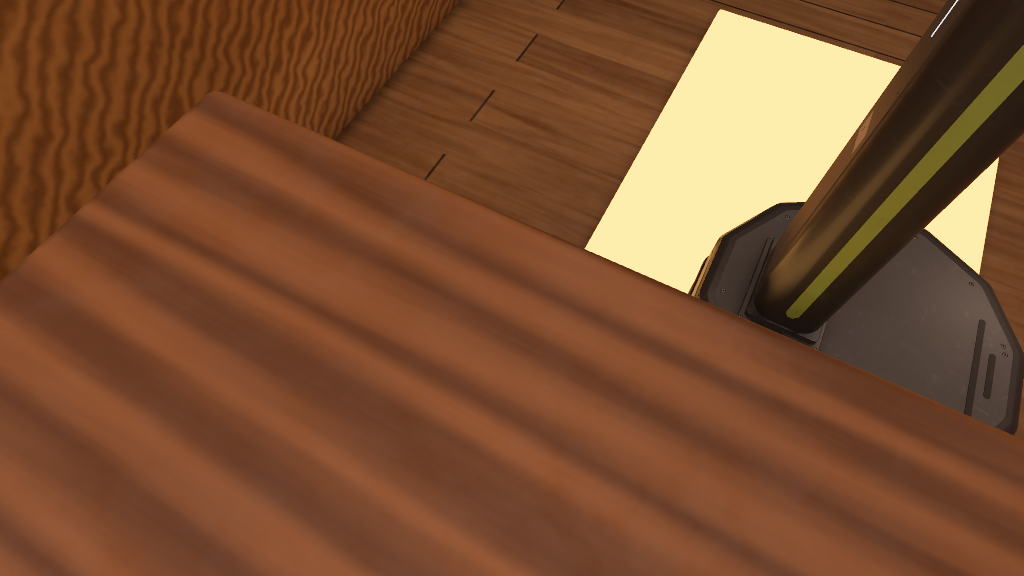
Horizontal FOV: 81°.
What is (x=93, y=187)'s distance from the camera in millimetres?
989

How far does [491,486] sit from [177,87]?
1028 mm

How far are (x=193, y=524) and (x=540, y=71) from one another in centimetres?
154.5

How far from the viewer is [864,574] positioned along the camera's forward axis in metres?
0.315

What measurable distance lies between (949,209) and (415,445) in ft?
5.078

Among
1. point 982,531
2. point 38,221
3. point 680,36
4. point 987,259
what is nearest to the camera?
point 982,531

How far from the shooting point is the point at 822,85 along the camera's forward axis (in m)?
1.618

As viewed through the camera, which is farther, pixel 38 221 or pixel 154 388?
pixel 38 221

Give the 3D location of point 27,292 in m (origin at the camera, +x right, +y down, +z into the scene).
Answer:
(-0.318, 0.003, 0.395)

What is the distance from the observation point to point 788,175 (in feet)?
4.800

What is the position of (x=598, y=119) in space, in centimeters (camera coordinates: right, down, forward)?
(22.7, -44.2, 157.6)

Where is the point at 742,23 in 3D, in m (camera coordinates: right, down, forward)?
(0.668, -0.767, 1.743)

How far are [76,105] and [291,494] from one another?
0.877 meters

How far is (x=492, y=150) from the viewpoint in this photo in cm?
152.1

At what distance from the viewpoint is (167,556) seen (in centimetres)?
31.7

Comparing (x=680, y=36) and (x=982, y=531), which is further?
(x=680, y=36)

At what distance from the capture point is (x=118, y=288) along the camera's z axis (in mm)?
397

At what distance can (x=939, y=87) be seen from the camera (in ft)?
1.838

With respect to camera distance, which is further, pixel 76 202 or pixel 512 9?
pixel 512 9

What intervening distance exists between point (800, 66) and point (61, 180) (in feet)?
5.633

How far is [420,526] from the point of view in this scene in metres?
0.325

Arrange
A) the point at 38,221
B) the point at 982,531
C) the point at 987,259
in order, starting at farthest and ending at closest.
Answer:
1. the point at 987,259
2. the point at 38,221
3. the point at 982,531

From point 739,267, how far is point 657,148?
22.55 inches
